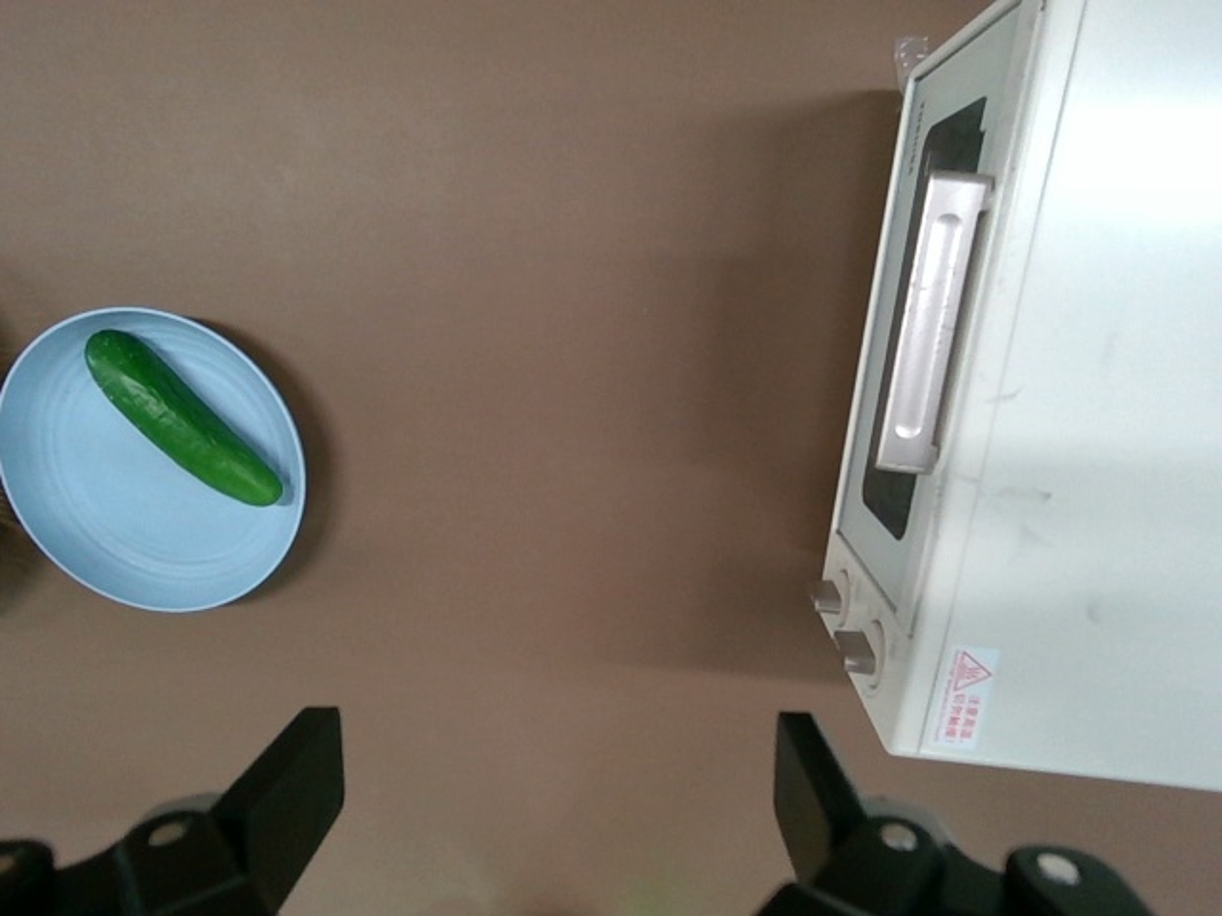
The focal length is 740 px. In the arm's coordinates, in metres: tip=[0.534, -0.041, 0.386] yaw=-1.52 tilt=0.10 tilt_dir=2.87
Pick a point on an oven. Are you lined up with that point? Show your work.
Oven: pixel (1129, 380)
Where the gripper would land: (624, 415)
Gap right in the picture ≈ 0.222 m
Gap up in the picture ≈ 0.046 m
Picture right, in the arm's axes = (cos(yaw), sin(yaw)) = (cos(-1.52), sin(-1.52)) = (0.051, -0.999)
Picture up, in the arm's axes = (-sin(yaw), cos(yaw)) = (0.999, 0.051)
Move = gap right * picture right + gap up * picture up = 0.222 * (0.051, -0.999) + 0.046 * (0.999, 0.051) = (0.057, -0.219) m
New position = tip + move = (0.534, -0.041) + (0.057, -0.219) = (0.591, -0.260) m
Length of the move = sqrt(0.057^2 + (-0.219)^2) = 0.226 m
Lined up (within 0.02 m)? 0.226 >= 0.02, so no
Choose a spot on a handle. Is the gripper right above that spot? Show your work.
Handle: pixel (930, 325)
Where the gripper would land: (624, 415)
Gap right in the picture ≈ 0.143 m
Gap up in the picture ≈ 0.069 m
Picture right, in the arm's axes = (cos(yaw), sin(yaw)) = (cos(-1.52), sin(-1.52)) = (0.051, -0.999)
Picture up, in the arm's axes = (-sin(yaw), cos(yaw)) = (0.999, 0.051)
Move = gap right * picture right + gap up * picture up = 0.143 * (0.051, -0.999) + 0.069 * (0.999, 0.051) = (0.076, -0.139) m
New position = tip + move = (0.534, -0.041) + (0.076, -0.139) = (0.610, -0.180) m
Length of the move = sqrt(0.076^2 + (-0.139)^2) = 0.158 m
Lined up (within 0.02 m)? 0.158 >= 0.02, so no
